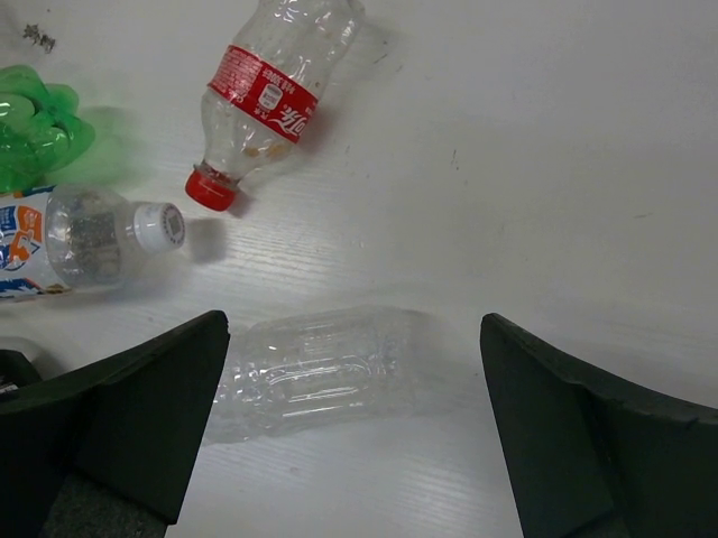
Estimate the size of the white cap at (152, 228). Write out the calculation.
Actual span ~ 2.9 cm
Opposite edges: (134, 229), (184, 227)
Span in the image = sqrt((184 - 134)**2 + (229 - 227)**2) = 50 px
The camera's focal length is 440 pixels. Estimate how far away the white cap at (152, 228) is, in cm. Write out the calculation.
Distance from the camera = focal length * actual span / span in the image = 440 * 2.9 / 50 = 25.5 cm
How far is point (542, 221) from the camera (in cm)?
28.0
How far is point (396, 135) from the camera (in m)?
0.293
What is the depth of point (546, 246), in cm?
27.8
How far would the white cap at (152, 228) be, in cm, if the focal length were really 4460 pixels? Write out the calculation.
Distance from the camera = focal length * actual span / span in the image = 4460 * 2.9 / 50 = 258.7 cm
